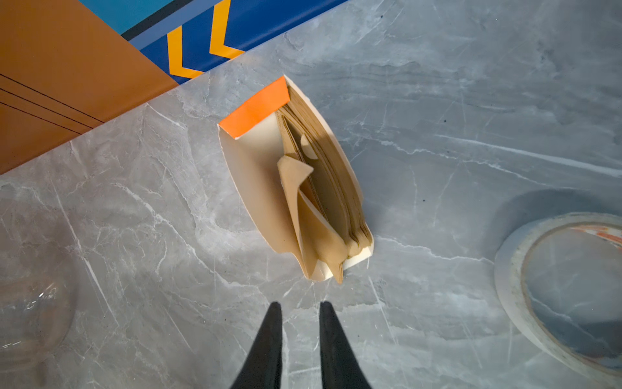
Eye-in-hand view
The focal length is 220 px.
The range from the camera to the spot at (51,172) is 43cm.
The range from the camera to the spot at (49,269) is 36cm.
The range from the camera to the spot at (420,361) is 17cm.
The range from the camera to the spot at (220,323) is 24cm.
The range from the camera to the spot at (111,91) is 38cm.
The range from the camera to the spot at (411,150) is 21cm.
